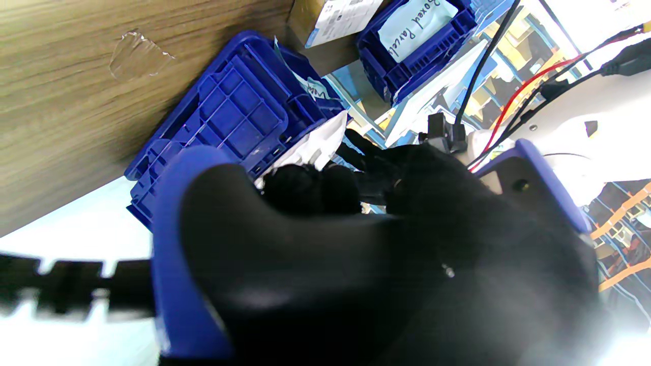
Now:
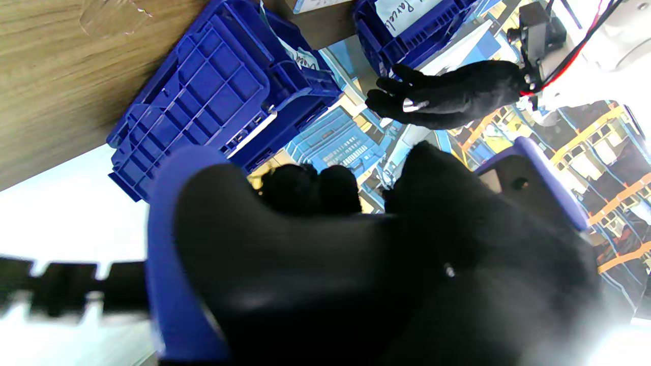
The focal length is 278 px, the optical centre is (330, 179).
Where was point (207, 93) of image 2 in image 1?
[227, 128]
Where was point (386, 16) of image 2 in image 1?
[389, 43]
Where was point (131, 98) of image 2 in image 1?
[150, 133]
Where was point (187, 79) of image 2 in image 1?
[208, 115]
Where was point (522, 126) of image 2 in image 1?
hidden
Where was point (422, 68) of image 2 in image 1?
[423, 88]
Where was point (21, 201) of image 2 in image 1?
[39, 235]
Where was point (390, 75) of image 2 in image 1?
[394, 98]
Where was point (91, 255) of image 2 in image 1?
hidden
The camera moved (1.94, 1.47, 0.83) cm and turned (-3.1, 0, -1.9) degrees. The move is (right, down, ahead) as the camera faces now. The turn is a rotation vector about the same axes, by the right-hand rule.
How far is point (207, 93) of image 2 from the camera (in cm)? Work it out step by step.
Same point in image 1: (227, 128)
Lens distortion: small
Corrected for the turn = (227, 128) rotated by (3.1, 0, 1.9) degrees = (228, 109)
Disparity in x = 228 - 207 = 21 px
Pixels from centre = 228 - 330 = -102 px
Depth = (focal length · move right - pixels from centre · move ahead) / disparity = (278 · 1.94 - (-102) · 0.83) / 21 = (539.32 - (-84.66)) / 21 = 623.98 / 21 = 29.7 cm
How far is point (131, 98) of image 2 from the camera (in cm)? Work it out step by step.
Same point in image 1: (150, 133)
Lens distortion: small
Corrected for the turn = (150, 133) rotated by (3.1, 0, 1.9) degrees = (150, 111)
Disparity in x = 150 - 131 = 19 px
Pixels from centre = 150 - 330 = -180 px
Depth = (focal length · move right - pixels from centre · move ahead) / disparity = (278 · 1.94 - (-180) · 0.83) / 19 = (539.32 - (-149.4)) / 19 = 688.72 / 19 = 36.2 cm
